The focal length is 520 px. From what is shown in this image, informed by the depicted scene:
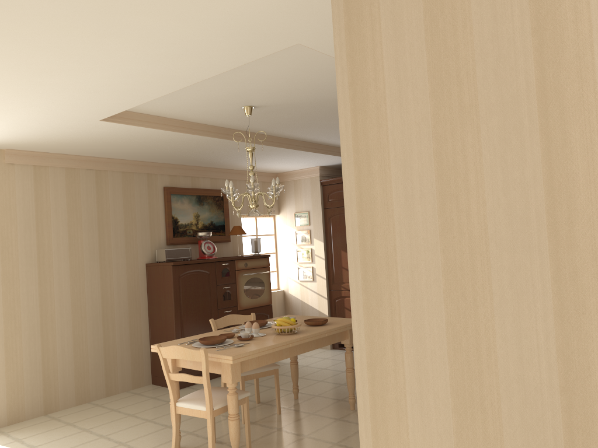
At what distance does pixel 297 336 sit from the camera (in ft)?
12.8

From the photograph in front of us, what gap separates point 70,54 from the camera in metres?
2.62

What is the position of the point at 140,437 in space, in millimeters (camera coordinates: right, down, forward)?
(-1265, 1707, 4131)

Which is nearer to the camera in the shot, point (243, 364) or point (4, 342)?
point (243, 364)

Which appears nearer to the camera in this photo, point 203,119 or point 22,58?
point 22,58

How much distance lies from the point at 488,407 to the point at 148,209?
496 centimetres

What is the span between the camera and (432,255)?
166cm

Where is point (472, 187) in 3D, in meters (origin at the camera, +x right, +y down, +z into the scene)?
(0.53, -0.11, 1.57)

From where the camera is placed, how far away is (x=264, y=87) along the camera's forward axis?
3.70 meters

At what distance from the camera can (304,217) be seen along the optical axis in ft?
23.8

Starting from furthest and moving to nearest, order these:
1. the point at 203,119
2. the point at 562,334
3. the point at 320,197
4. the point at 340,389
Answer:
the point at 320,197
the point at 340,389
the point at 203,119
the point at 562,334

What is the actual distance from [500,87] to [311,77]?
2188 millimetres

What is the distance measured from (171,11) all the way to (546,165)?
1.64 meters

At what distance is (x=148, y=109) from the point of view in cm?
411

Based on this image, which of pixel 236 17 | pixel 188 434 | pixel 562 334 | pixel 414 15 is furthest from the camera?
pixel 188 434

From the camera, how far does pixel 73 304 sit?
5161 millimetres

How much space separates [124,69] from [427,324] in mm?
2191

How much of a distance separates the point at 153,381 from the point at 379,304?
463 centimetres

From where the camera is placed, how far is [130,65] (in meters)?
2.83

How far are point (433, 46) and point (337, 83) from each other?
0.38 meters

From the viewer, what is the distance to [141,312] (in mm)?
5732

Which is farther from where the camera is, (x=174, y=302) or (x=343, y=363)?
(x=343, y=363)

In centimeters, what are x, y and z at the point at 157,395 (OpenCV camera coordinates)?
(-144, 176, 530)
